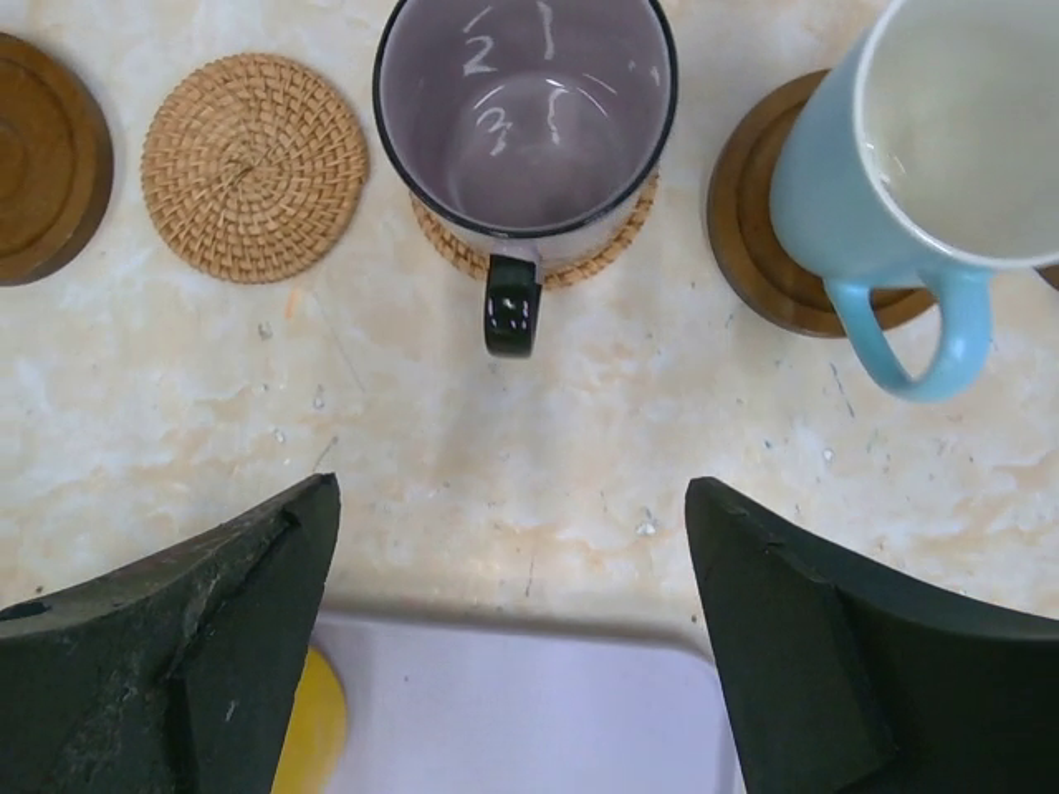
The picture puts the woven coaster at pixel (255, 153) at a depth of 10.9 in.
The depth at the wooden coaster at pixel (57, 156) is 10.9 in.
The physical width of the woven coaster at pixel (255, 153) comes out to 3.8 in.
